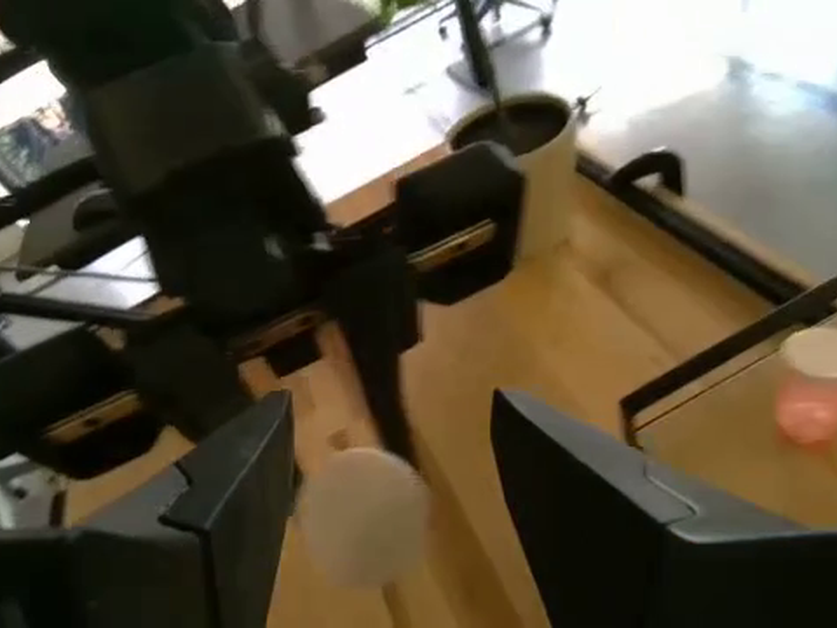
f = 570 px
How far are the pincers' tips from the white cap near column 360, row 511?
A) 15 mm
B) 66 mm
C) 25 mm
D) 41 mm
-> C
